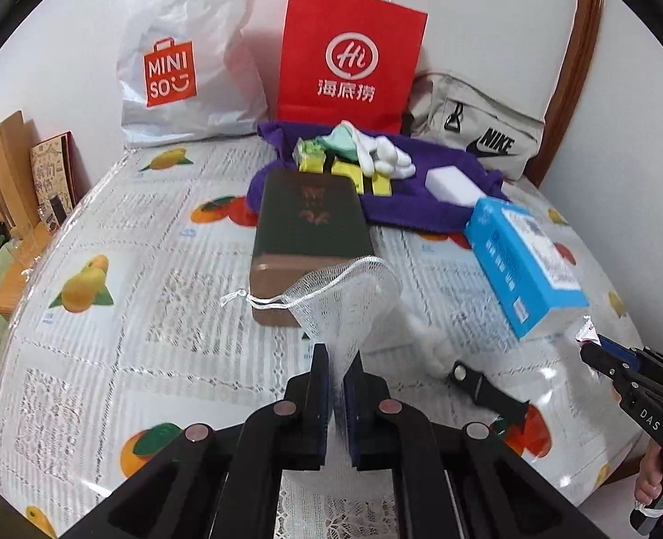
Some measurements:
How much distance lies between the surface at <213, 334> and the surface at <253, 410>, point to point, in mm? 63 millimetres
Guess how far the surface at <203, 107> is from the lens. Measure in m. 0.336 metres
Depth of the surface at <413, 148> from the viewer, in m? 0.439 metres
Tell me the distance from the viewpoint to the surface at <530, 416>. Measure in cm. 17.0 centimetres
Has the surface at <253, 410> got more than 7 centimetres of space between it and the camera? Yes
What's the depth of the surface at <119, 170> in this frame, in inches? 12.6 inches
